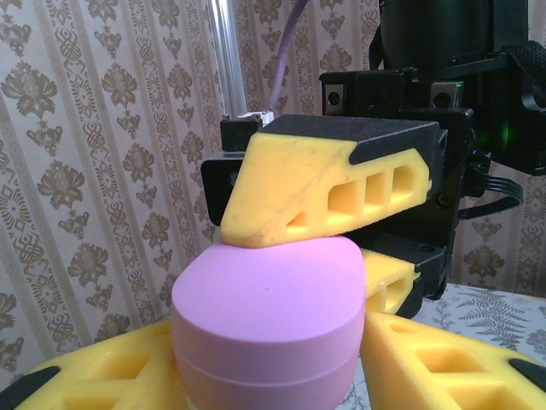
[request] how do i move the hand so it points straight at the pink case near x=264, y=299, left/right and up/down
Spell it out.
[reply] Left by zero inches, then up by one inch.
